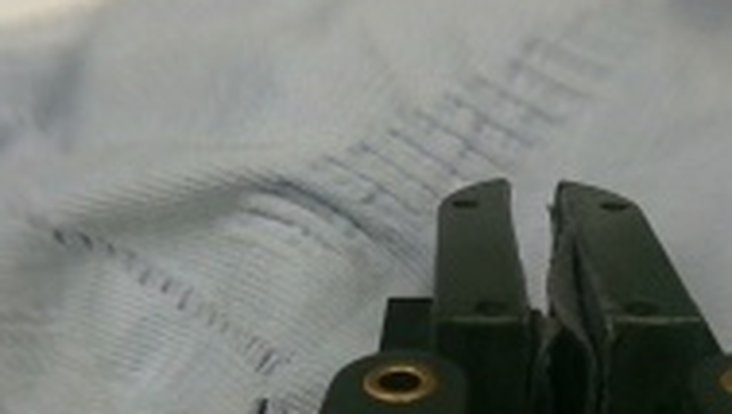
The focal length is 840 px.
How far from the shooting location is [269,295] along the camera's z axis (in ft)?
0.397

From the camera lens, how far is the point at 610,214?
0.332ft

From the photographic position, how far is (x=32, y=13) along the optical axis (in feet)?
0.896

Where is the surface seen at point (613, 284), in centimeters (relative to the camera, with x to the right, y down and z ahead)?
(2.5, 0.8, 8.3)

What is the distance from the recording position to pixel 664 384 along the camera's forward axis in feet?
0.250

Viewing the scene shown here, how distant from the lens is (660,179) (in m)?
0.141

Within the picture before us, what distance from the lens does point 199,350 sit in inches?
4.55

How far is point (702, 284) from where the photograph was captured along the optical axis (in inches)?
4.88

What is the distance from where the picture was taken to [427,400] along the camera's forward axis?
7.1 centimetres

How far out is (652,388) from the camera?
76 mm
